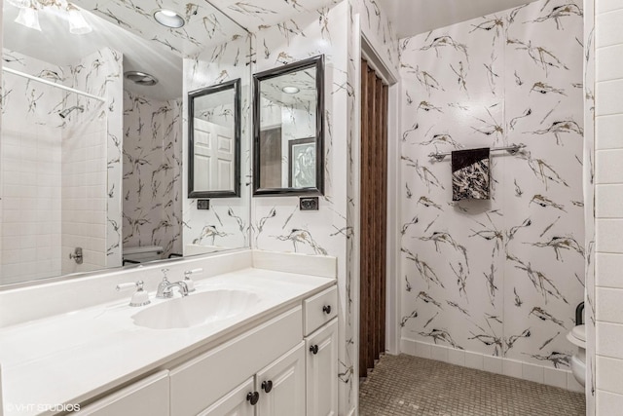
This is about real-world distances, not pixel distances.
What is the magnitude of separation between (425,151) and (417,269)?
91 centimetres

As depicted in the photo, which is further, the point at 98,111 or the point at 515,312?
the point at 515,312

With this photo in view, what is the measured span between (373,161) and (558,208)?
121cm

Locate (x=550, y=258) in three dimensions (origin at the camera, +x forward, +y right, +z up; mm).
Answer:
(2035, 1541, -326)

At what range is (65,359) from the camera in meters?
0.73

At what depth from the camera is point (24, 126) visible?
3.38 feet

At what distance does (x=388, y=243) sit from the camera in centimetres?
247

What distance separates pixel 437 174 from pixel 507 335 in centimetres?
121

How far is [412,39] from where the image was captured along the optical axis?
2.48 metres

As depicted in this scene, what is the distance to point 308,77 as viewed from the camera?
1.70 m

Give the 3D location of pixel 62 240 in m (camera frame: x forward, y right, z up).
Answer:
(1.11, -0.88, -0.11)

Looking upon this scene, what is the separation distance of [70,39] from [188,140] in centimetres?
59

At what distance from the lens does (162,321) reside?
1.17 metres

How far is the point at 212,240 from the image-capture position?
68.1 inches

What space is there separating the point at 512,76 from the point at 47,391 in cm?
272

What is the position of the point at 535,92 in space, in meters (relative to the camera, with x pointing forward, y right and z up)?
(2.08, 1.48, 0.76)

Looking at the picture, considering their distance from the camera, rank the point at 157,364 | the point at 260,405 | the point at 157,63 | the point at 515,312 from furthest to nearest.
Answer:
the point at 515,312 → the point at 157,63 → the point at 260,405 → the point at 157,364

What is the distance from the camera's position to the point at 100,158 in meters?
1.23

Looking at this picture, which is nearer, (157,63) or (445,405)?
(157,63)

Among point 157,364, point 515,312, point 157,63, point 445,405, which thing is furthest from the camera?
point 515,312

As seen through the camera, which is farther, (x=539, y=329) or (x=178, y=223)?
(x=539, y=329)

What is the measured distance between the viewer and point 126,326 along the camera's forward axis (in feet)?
3.09

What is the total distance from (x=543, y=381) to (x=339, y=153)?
1.99 metres
